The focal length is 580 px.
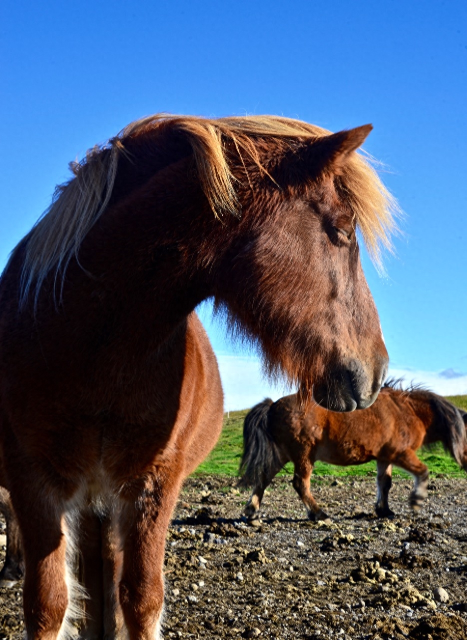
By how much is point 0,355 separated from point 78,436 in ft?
1.60

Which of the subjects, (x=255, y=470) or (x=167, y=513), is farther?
(x=255, y=470)

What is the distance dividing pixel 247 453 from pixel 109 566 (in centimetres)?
589

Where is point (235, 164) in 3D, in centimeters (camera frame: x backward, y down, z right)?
(-227, -60, 1)

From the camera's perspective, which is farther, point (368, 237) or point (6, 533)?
point (6, 533)

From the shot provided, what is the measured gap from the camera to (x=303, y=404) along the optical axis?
254cm

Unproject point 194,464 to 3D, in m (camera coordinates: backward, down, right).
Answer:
(-3.71, 0.92, -0.25)

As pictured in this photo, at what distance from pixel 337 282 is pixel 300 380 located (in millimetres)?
427

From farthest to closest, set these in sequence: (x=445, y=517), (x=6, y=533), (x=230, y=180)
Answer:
(x=445, y=517) → (x=6, y=533) → (x=230, y=180)

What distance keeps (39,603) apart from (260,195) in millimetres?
1914

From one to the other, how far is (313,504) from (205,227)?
681cm

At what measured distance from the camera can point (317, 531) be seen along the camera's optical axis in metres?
7.05

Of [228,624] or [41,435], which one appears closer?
[41,435]

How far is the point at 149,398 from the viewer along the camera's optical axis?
8.02ft

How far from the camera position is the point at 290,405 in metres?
9.20

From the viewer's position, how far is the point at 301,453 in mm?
9047

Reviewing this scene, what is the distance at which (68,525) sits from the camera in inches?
103

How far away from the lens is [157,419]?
97.7 inches

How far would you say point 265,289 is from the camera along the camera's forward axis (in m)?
2.21

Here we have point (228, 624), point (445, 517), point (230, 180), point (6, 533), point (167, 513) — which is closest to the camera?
point (230, 180)

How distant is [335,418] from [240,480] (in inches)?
70.3

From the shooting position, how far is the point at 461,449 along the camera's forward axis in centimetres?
1023

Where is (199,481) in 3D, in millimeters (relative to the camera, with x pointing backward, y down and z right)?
(-11078, 3065, -654)
